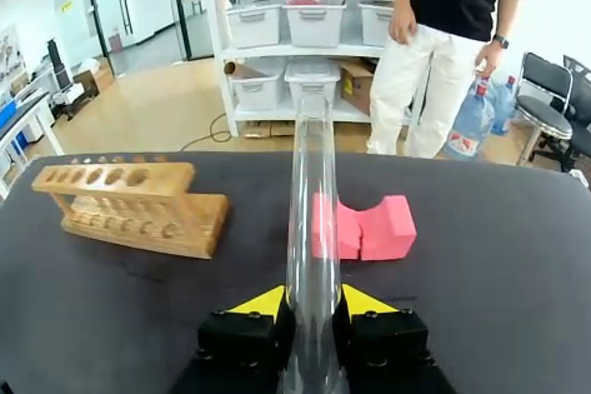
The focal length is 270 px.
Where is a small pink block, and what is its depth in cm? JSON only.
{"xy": [385, 225], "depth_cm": 20.7}
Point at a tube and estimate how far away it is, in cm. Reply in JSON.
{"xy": [314, 388], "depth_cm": 7.8}
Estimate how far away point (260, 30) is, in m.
1.139
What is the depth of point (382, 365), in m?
0.063
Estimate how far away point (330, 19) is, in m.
1.056
